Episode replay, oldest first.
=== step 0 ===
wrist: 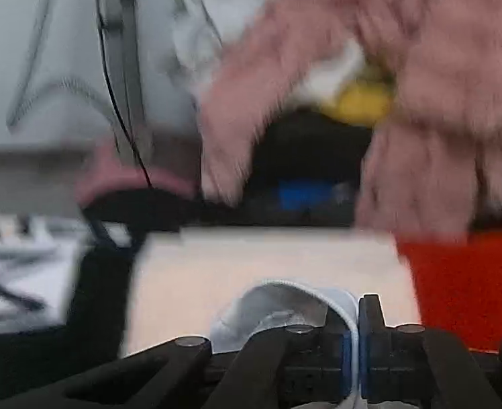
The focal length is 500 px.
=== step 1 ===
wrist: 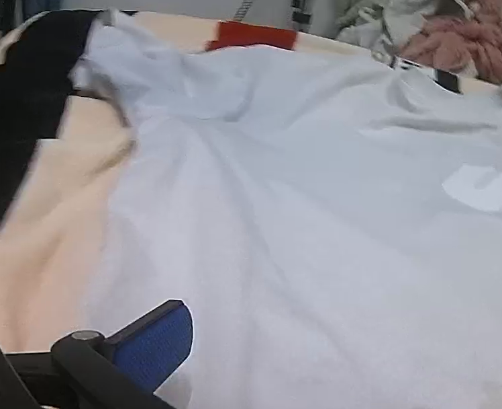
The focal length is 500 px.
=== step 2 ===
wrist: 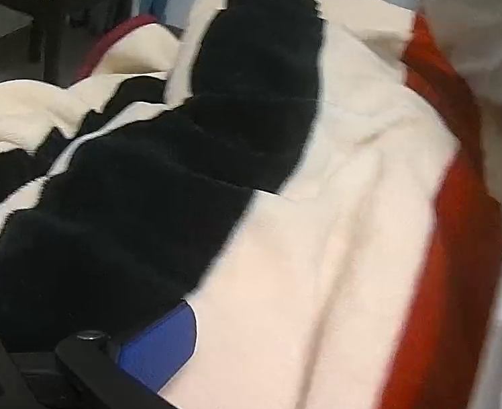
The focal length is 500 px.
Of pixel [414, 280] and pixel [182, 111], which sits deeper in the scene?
Pixel [182, 111] is deeper.

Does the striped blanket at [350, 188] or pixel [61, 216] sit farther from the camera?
It's the striped blanket at [350, 188].

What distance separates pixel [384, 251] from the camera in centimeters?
The camera is 24.1 cm from pixel [384, 251].

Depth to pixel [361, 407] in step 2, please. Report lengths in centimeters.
Maybe 18.1 cm.

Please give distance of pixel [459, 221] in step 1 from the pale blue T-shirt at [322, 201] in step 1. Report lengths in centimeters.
Looks like 10.3 cm.

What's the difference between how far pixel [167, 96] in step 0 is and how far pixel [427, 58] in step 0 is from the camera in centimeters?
Pixel [167, 96] in step 0 is farther by 57.4 cm.

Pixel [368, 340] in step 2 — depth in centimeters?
Around 20.4 cm.

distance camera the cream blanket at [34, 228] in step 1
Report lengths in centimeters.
25.3 cm from the camera.

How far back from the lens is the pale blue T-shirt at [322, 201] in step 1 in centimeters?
Looks like 34.2 cm.

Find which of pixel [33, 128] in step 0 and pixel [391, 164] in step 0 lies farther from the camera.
Pixel [33, 128] in step 0, I'd say.

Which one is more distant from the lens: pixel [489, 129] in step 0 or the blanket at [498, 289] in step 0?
Pixel [489, 129] in step 0 is farther.

